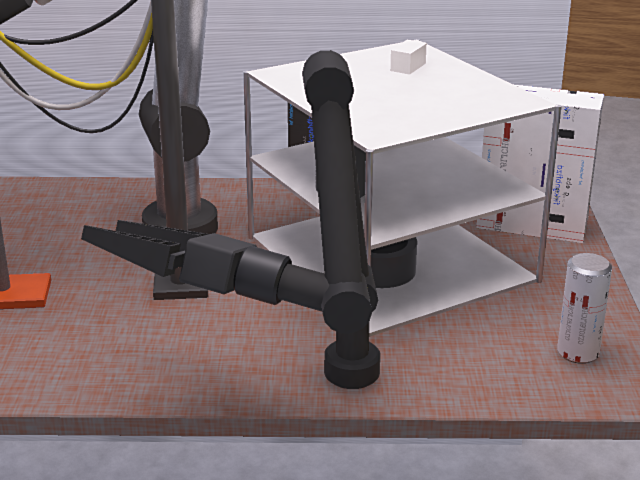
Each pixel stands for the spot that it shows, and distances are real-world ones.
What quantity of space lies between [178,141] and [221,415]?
1.211ft

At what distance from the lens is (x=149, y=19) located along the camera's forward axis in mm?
1362

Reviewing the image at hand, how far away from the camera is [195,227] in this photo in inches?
64.77

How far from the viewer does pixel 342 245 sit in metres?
1.16

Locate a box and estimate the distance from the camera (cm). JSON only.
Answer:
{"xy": [531, 158], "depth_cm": 163.3}

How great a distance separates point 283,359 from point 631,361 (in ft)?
1.44

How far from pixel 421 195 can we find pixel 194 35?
15.24 inches

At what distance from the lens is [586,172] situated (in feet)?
5.30

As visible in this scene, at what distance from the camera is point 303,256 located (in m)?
1.62

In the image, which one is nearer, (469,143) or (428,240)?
(428,240)

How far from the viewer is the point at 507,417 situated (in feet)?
4.23

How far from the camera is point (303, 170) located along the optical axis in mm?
1575

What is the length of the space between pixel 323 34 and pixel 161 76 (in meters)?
0.69

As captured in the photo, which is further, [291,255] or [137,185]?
[137,185]

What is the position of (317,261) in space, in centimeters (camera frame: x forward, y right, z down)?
(160.6, -0.4, 3.1)

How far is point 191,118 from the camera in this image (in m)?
1.57

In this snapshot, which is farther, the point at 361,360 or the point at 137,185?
the point at 137,185

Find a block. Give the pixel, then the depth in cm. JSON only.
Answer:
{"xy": [408, 57], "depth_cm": 153.8}

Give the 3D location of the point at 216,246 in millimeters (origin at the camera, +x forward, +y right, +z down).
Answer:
(1173, -110, 7)
